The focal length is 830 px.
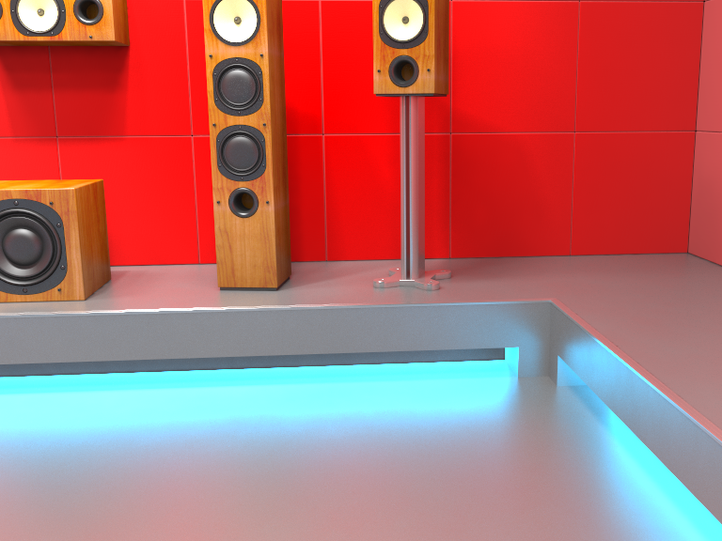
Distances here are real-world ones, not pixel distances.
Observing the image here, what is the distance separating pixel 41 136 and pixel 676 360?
2.43m

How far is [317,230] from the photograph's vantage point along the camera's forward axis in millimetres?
3324

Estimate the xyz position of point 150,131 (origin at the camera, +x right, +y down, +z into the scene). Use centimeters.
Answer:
(-80, -53, 322)

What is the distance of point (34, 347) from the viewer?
101 inches

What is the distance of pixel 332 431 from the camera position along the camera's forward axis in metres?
2.23

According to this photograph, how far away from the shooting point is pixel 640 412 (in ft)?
6.10

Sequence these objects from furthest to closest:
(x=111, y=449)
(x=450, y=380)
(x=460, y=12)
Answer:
(x=460, y=12) → (x=450, y=380) → (x=111, y=449)

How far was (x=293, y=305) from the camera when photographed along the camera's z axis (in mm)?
2581

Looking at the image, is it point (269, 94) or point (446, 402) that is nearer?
point (446, 402)

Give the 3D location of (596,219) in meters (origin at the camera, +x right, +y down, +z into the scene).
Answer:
(0.96, -0.21, 3.37)

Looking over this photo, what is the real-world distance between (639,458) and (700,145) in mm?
1729

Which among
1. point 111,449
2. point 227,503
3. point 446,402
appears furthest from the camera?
point 446,402

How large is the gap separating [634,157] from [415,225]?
3.57ft

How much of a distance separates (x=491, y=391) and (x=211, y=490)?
3.19 feet

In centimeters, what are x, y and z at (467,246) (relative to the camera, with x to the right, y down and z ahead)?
(43, -10, 336)

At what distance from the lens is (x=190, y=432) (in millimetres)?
2250

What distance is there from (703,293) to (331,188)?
4.72 ft

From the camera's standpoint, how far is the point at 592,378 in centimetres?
220

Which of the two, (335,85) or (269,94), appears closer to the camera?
(269,94)

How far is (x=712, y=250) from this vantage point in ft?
10.5

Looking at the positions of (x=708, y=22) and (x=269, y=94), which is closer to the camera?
(x=269, y=94)

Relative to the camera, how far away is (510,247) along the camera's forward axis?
3.37m

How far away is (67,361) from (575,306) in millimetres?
1554
